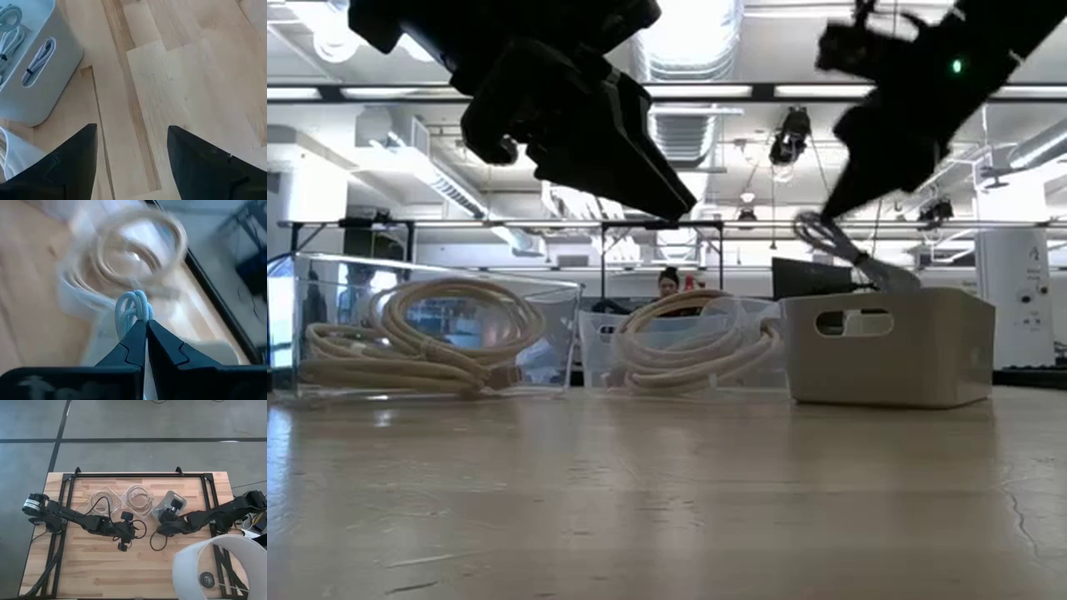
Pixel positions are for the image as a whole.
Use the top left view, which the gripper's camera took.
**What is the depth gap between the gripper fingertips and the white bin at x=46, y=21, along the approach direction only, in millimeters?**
146 mm forward.

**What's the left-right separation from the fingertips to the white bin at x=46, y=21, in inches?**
2.9 in left to line up with the white bin at x=46, y=21.

